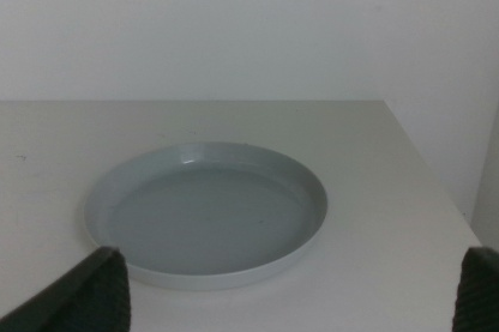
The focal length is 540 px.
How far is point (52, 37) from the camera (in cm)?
59.9
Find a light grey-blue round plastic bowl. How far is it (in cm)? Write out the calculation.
Position in the image: (208, 210)
Endpoints: (84, 216), (324, 216)
Size in pixels = 324 - 84 = 240 px
True size: about 18.2 cm
Distance = focal length * true size / size in pixels = 540 * 18.2 / 240 = 41.0 cm
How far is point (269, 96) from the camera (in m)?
0.648
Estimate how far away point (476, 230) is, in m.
0.728
